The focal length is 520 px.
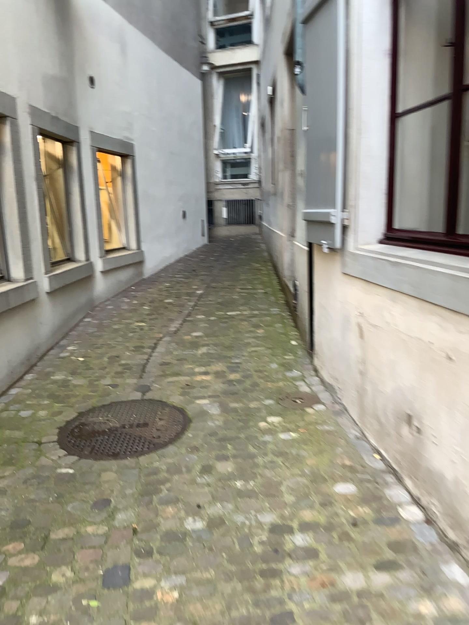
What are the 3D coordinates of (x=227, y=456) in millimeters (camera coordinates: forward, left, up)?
(2619, 32, -758)

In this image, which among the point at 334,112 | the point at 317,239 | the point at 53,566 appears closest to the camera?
the point at 53,566

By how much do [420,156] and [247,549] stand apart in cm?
211

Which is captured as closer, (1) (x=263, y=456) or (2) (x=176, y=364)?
(1) (x=263, y=456)

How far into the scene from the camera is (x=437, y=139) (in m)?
2.79

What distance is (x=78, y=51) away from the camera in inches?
192

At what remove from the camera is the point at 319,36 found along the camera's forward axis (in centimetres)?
287

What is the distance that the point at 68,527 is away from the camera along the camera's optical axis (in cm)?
213

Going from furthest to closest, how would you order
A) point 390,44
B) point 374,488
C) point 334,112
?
point 334,112, point 390,44, point 374,488

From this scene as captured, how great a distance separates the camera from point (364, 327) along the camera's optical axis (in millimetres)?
2729

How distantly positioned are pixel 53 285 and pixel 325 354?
2.28m

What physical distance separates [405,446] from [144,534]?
1.17 metres

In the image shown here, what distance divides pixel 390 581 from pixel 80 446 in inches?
66.2

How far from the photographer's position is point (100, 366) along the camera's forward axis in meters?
3.96

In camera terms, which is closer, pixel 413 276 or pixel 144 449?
pixel 413 276

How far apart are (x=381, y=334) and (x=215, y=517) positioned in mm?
1132

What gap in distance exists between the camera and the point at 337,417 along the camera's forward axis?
3.01 metres

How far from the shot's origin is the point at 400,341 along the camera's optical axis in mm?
2279

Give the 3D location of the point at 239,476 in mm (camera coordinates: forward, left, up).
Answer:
(2439, -28, -798)

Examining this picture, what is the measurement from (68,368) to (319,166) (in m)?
2.34

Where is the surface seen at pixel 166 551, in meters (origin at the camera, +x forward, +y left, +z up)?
(1.97, 0.26, -0.93)

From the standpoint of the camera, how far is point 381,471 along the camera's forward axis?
2.44m

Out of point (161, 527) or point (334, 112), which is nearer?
point (161, 527)
